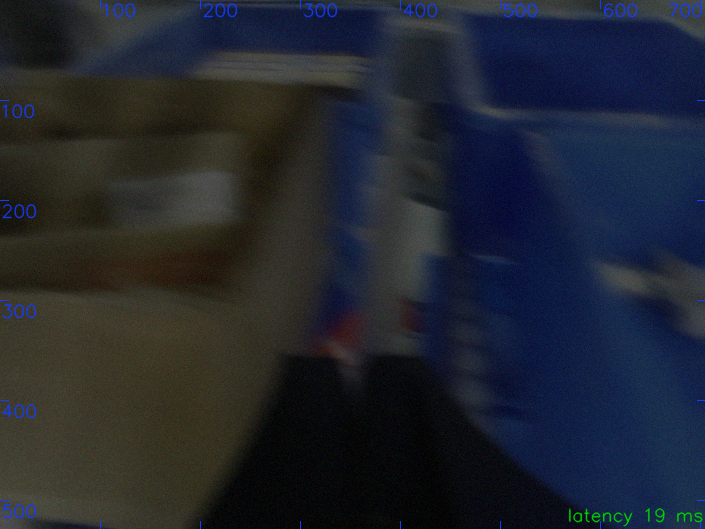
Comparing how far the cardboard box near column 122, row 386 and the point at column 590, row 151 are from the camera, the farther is the point at column 590, row 151.
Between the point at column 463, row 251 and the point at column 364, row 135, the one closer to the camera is the point at column 364, row 135.
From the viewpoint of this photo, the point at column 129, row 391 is 244 mm away.
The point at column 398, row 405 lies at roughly 96 mm from the camera.
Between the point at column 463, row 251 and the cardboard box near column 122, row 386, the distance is 422 mm.
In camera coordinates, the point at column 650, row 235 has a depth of 500 mm.
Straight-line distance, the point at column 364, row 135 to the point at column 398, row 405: 424 mm.
